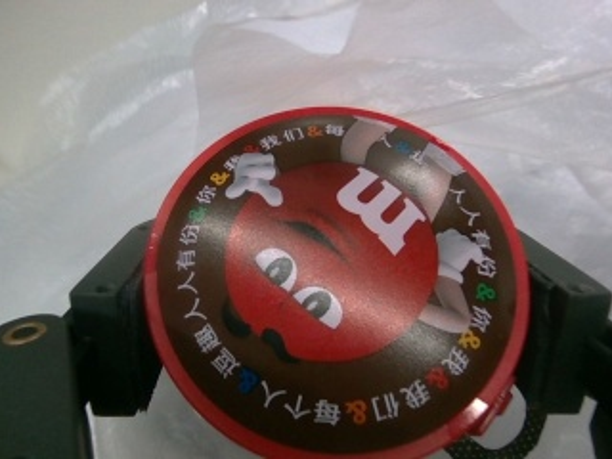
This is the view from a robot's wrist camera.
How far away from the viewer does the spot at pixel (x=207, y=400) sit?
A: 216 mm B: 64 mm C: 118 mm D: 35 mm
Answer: B
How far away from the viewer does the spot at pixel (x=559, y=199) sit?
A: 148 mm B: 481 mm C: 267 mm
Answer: A
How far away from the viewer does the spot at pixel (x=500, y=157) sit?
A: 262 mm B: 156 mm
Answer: B
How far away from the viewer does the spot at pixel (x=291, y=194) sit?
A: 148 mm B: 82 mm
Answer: B
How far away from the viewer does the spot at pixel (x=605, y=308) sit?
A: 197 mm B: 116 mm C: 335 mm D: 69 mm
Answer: D
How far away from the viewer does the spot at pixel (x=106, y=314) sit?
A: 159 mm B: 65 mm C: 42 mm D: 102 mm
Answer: B
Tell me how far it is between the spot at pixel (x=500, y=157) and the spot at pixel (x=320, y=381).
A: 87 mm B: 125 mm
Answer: B
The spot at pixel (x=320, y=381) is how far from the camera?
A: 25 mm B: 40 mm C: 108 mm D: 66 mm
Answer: D
